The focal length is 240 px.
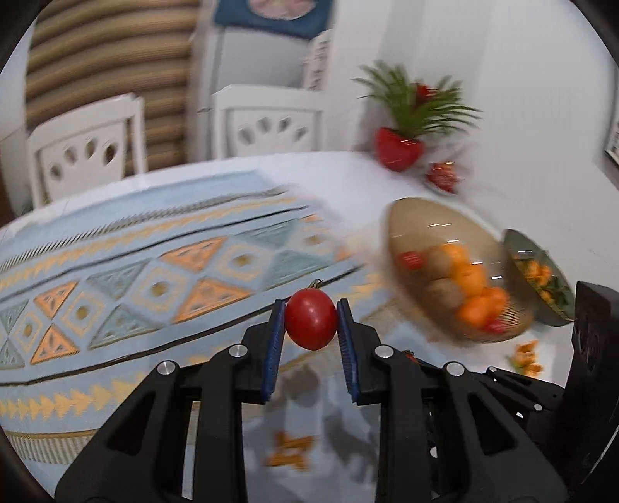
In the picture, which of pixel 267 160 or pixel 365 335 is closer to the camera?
pixel 365 335

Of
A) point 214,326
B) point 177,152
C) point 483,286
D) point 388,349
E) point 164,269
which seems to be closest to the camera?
point 388,349

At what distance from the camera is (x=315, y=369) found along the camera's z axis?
188 mm

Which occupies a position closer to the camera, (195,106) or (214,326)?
(214,326)

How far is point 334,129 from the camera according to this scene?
0.76 meters

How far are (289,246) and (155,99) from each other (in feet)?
5.18

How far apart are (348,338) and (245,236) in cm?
22.7

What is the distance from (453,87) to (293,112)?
521mm

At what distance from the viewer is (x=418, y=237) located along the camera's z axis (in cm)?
36.2

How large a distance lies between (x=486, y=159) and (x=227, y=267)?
741 mm

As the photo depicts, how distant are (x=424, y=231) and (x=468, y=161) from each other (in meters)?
0.44

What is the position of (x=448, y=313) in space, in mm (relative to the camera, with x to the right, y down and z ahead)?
(162, 76, 237)

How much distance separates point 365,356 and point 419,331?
193mm

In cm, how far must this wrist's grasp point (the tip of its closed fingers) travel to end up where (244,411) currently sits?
10.6

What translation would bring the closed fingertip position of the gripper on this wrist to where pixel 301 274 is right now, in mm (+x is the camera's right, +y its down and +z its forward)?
(-8, -5, 136)

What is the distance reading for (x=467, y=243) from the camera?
362 millimetres

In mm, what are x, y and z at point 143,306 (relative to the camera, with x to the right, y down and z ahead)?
(-164, 57, 190)

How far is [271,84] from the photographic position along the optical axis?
35.81 inches

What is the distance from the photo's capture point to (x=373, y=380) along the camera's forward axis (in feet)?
0.22

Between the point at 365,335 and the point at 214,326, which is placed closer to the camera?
the point at 365,335

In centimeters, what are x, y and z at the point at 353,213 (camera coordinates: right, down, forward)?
(7.9, -6.3, 41.7)

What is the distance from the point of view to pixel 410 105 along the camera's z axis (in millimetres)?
535

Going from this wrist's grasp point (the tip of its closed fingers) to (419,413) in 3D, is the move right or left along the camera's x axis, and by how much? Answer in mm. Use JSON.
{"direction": "right", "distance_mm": 30}

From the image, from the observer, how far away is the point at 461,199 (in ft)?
2.11

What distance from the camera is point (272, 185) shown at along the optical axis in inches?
16.74

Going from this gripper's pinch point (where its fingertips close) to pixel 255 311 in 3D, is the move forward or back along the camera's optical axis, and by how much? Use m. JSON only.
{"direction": "forward", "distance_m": 0.090}

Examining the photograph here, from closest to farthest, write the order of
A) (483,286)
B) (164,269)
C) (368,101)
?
(164,269), (483,286), (368,101)
